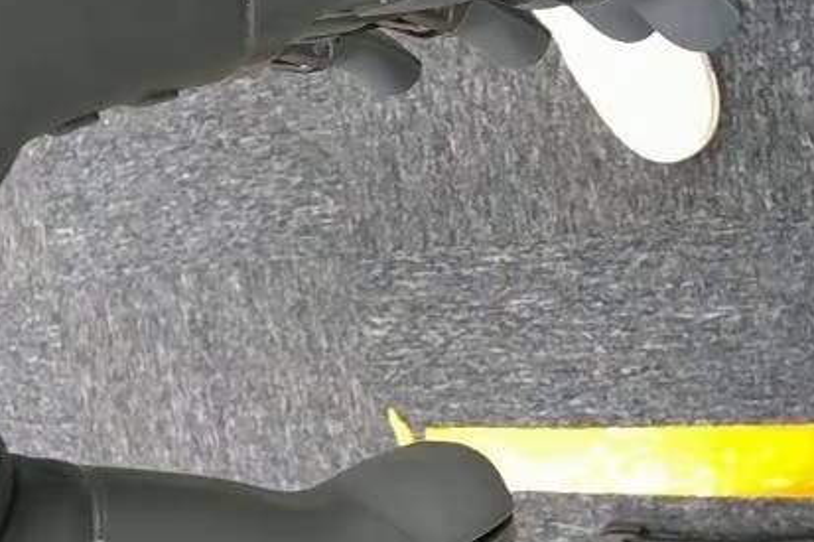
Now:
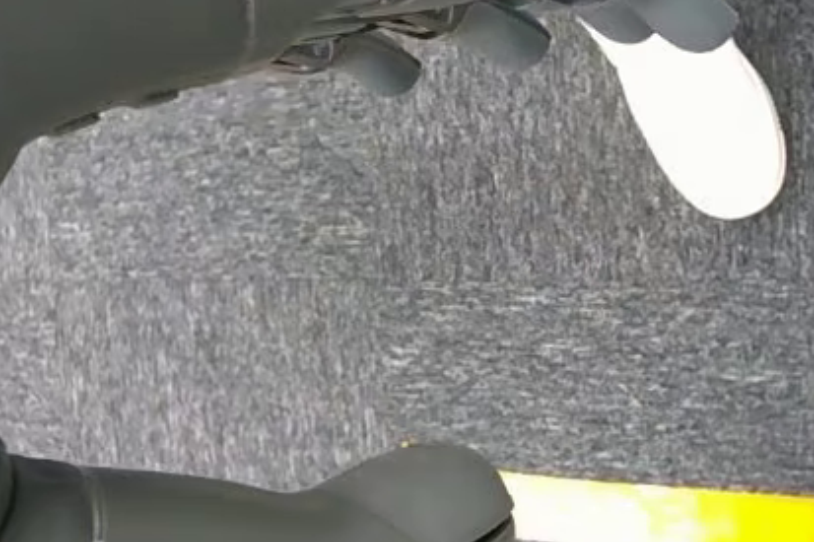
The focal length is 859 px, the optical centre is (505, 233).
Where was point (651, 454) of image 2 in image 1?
[619, 397]
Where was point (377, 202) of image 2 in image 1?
[345, 179]
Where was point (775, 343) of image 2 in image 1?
[726, 279]
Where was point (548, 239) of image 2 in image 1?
[506, 199]
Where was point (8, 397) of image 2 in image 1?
[23, 400]
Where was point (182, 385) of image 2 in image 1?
[181, 373]
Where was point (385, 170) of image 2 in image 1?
[349, 148]
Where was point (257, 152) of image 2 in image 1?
[230, 143]
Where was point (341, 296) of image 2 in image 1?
[320, 273]
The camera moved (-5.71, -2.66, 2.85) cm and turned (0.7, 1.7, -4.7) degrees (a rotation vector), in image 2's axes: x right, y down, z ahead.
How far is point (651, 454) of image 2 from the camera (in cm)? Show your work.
In image 1: (619, 397)
Lens distortion: small
Corrected for the turn = (619, 397) rotated by (-0.7, -1.7, 4.7) degrees = (579, 415)
Shift in x = 579 - 651 = -72 px
Pixels from centre = 579 - 505 = 74 px
Depth = (focal length · move right - pixels from centre · move ahead) / shift = (859 · (-5.71) - 74 · 2.85) / (-72) = (-4904.89 - 210.9) / (-72) = -5115.79 / (-72) = 71.1 cm
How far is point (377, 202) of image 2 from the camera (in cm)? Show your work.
In image 1: (345, 179)
Lens distortion: small
Corrected for the turn = (345, 179) rotated by (-0.7, -1.7, 4.7) degrees = (323, 175)
Shift in x = 323 - 377 = -54 px
Pixels from centre = 323 - 505 = -182 px
Depth = (focal length · move right - pixels from centre · move ahead) / shift = (859 · (-5.71) - (-182) · 2.85) / (-54) = (-4904.89 - (-518.7)) / (-54) = -4386.19 / (-54) = 81.2 cm
